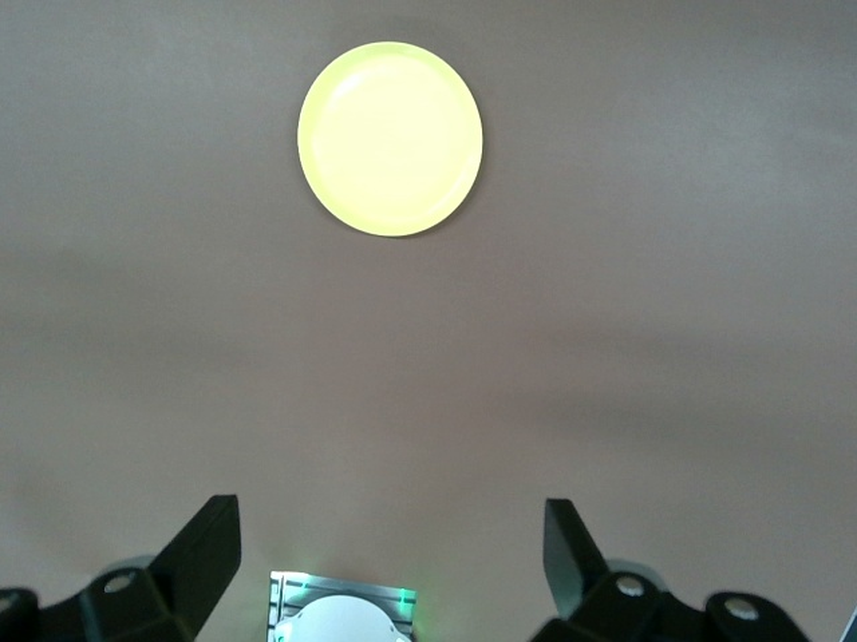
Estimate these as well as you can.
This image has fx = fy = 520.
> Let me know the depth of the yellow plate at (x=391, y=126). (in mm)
526mm, roughly.
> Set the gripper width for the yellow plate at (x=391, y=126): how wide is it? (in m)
Close to 0.185m.
